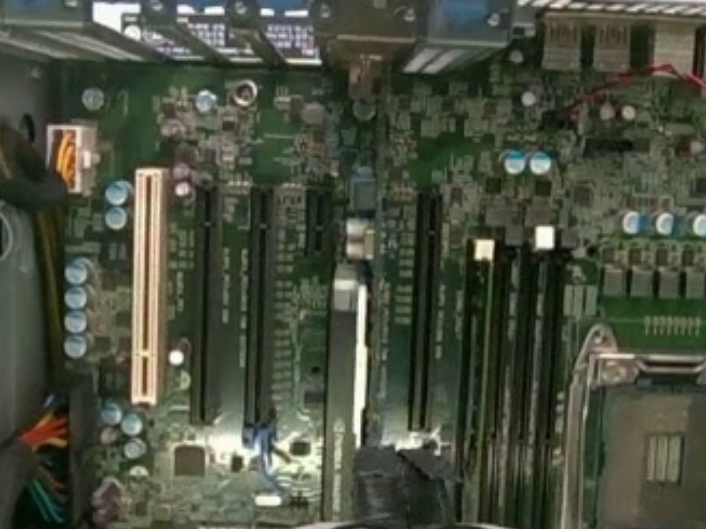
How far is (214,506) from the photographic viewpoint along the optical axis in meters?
0.332

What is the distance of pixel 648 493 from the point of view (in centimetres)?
33.3

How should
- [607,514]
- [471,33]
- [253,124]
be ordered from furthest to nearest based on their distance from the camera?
1. [607,514]
2. [253,124]
3. [471,33]

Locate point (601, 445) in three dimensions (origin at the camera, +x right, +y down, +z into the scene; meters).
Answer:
(0.095, 0.069, 0.330)

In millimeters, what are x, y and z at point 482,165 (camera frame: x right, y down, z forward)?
(48, -37, 316)

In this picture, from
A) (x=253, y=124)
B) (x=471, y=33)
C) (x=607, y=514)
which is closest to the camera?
(x=471, y=33)

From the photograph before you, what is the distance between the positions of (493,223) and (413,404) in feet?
0.246

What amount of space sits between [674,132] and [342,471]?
0.588 feet

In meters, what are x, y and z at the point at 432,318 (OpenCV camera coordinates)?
(0.030, 0.020, 0.322)

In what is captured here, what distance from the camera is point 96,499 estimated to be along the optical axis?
32.4 cm

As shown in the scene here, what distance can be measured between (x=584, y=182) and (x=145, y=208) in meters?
0.162

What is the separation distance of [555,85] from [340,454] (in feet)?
0.528

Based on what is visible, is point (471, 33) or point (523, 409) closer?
point (471, 33)

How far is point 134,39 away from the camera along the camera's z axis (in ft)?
0.788

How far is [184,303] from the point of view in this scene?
0.321 meters

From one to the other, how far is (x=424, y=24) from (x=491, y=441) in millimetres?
182

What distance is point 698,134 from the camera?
0.315m

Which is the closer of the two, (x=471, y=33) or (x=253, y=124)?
(x=471, y=33)

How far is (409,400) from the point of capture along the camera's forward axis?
1.070 feet

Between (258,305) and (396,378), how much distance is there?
59 millimetres

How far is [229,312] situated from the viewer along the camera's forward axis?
0.322 meters

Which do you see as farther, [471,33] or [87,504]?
[87,504]

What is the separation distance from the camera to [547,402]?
32.7 cm
